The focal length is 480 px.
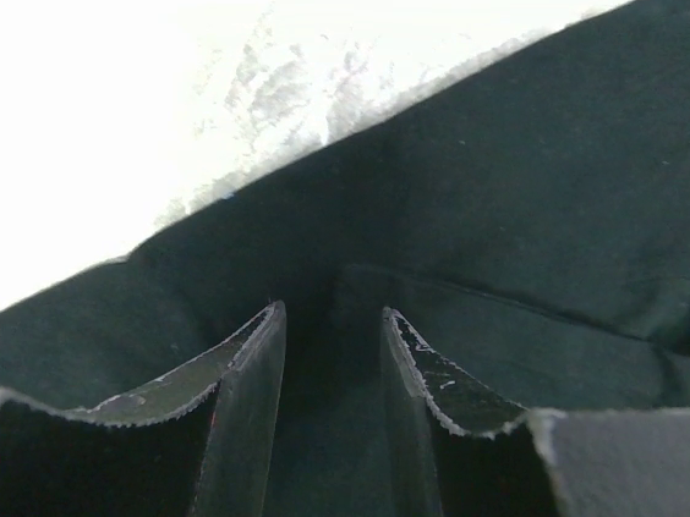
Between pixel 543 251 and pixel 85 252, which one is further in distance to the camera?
pixel 543 251

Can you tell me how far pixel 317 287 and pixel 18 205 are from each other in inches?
3.46

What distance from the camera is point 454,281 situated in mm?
173

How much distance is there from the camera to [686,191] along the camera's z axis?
0.612ft

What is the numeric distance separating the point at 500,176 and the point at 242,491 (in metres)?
0.128

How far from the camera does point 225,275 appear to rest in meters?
0.147

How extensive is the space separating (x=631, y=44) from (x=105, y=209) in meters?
0.187

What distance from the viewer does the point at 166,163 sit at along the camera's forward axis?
0.464ft

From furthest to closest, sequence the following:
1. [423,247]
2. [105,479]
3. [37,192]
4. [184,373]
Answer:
1. [423,247]
2. [37,192]
3. [184,373]
4. [105,479]

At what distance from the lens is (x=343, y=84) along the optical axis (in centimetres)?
15.4

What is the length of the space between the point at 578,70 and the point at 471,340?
0.344ft

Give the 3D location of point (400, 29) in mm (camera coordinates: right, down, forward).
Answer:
(18, -75, 156)

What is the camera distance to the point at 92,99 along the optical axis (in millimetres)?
132

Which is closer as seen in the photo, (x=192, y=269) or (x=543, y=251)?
(x=192, y=269)

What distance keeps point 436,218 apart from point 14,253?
0.128 meters

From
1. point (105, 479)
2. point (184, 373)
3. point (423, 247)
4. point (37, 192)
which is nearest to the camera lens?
point (105, 479)

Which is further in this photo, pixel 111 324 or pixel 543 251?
pixel 543 251

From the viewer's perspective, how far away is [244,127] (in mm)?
146

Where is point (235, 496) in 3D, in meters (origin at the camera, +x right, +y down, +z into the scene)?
(-0.021, 0.045, 0.090)

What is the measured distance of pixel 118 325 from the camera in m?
0.139

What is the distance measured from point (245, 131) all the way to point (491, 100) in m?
0.083

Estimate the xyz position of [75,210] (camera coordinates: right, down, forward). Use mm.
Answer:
(-76, -14, 136)

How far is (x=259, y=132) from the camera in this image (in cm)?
14.8
